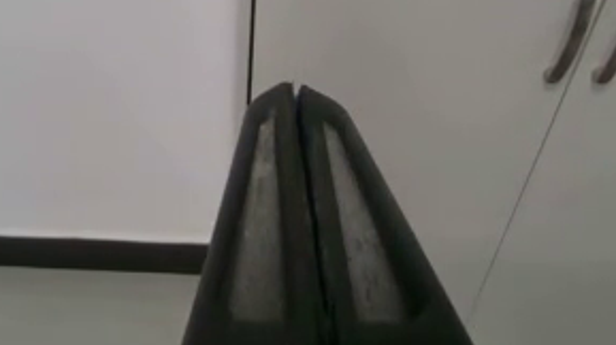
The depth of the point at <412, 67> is 55 cm.
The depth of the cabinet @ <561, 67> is 56 cm.
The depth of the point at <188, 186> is 105 cm.
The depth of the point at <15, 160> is 100 cm.
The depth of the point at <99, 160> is 101 cm.
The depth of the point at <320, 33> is 52 cm.
